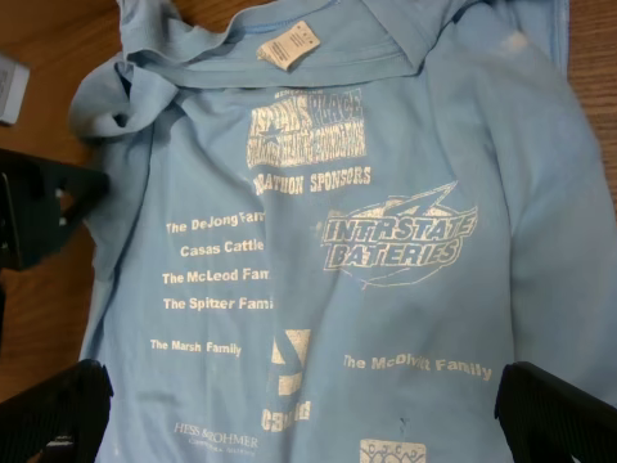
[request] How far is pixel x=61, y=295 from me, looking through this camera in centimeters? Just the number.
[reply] 38.3
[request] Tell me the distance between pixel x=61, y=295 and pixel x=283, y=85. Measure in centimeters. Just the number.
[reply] 28.0
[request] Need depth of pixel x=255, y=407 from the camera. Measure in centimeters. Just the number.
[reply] 29.4
